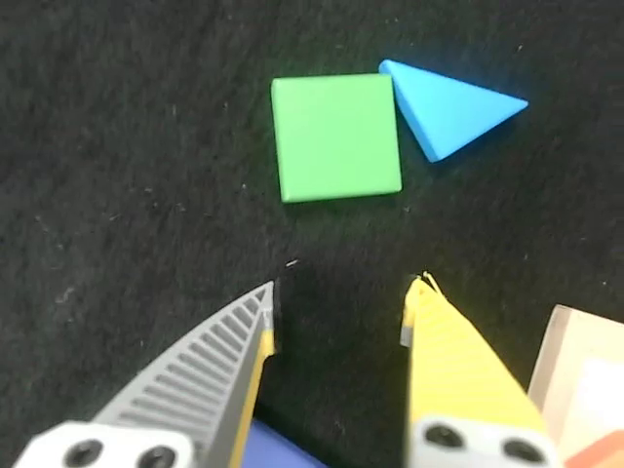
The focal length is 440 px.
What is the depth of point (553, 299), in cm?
15.2
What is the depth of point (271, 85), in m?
0.139
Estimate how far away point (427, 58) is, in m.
0.146
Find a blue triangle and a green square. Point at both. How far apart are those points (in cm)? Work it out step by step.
Blue triangle: at (449, 112), depth ≈ 13.9 cm
Green square: at (334, 122), depth ≈ 13.3 cm
Difference in the image plane ≈ 3.7 cm
Depth difference = 13.9 - 13.3 = 0.6 cm
Total distance = sqrt(difference in the image plane^2 + depth difference^2) = sqrt(3.7^2 + 0.6^2) = 3.7 cm
